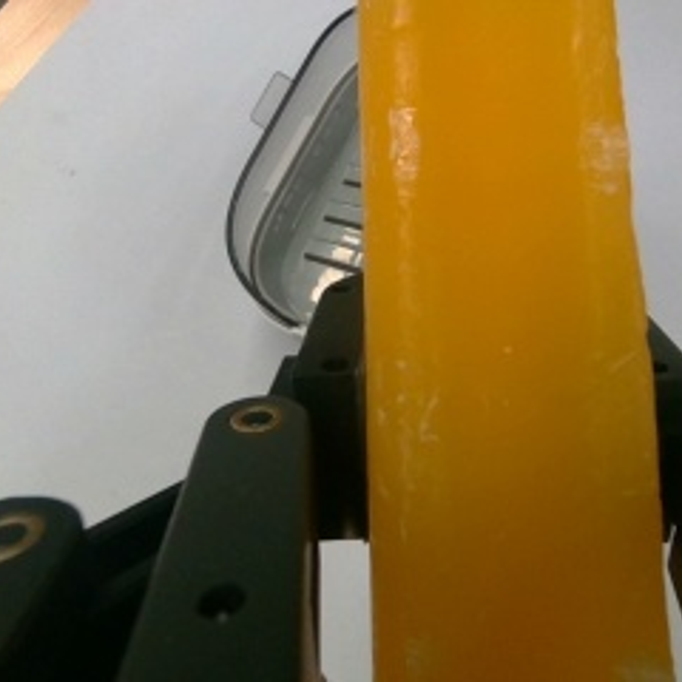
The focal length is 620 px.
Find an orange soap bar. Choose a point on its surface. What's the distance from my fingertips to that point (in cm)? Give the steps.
Where the fingertips would meet: at (456, 314), depth ≈ 10.8 cm
Orange soap bar: at (510, 404), depth ≈ 7.2 cm
Forward = object depth − fingertip depth = 7.2 − 10.8 = -3.6 cm
Right of the fingertips ≈ 0.5 cm
Down from the fingertips ≈ 1.2 cm
Total distance = √(forward² + right² + down²) = √((-3.6)² + 0.5² + 1.2²) = 3.8 cm
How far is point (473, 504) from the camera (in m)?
0.071
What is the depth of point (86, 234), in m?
0.264
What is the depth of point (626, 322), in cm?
7.4
